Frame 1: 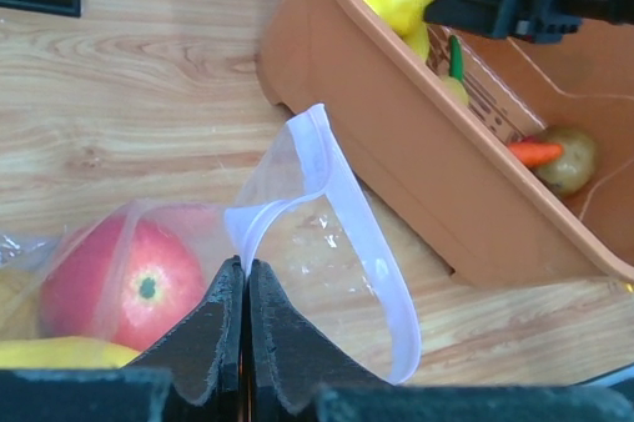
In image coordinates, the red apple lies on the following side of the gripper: left.
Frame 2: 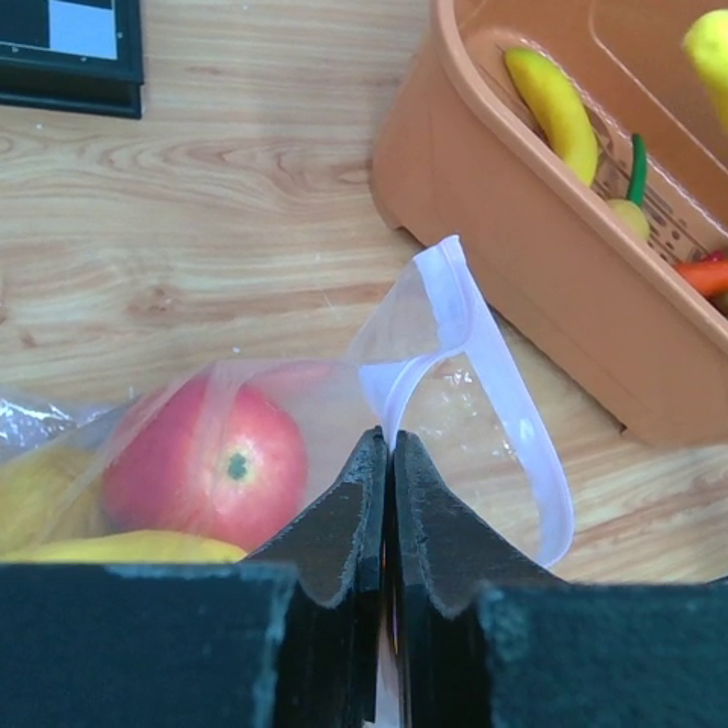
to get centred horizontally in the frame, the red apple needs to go right.
